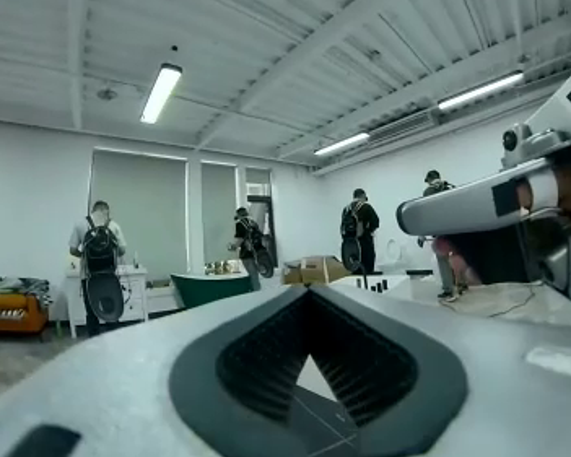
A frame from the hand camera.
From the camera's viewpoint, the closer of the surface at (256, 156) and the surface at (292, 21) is the surface at (292, 21).
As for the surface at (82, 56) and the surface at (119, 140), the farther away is the surface at (119, 140).
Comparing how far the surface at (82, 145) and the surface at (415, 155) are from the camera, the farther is the surface at (415, 155).
